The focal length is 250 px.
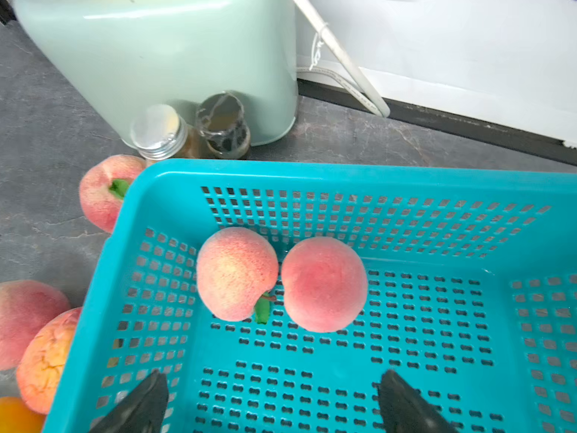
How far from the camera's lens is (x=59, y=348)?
18.5 centimetres

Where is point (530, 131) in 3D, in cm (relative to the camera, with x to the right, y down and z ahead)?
(29.7, -9.8, 32.7)

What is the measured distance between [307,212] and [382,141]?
6.34 inches

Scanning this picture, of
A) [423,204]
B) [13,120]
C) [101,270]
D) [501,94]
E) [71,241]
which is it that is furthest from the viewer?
[13,120]

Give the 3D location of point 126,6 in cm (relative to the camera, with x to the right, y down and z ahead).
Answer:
(-11.4, -13.8, 16.8)

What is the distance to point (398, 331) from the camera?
9.31 inches

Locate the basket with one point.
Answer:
(309, 172)

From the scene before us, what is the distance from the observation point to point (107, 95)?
0.229 m

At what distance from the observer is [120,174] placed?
234 mm

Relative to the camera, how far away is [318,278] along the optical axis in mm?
186

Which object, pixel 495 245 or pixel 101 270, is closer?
pixel 101 270

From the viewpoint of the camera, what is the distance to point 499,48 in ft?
0.925

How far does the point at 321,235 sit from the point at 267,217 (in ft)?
0.179

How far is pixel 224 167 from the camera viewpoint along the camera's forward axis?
7.26 inches

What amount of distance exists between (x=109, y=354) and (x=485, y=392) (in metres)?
0.291

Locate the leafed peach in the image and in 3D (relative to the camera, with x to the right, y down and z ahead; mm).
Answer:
(236, 273), at (-41, 41, 191)

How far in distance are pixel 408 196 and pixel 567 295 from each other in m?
0.136

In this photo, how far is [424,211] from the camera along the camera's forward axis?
0.196 meters

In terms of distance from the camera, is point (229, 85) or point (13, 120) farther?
point (13, 120)
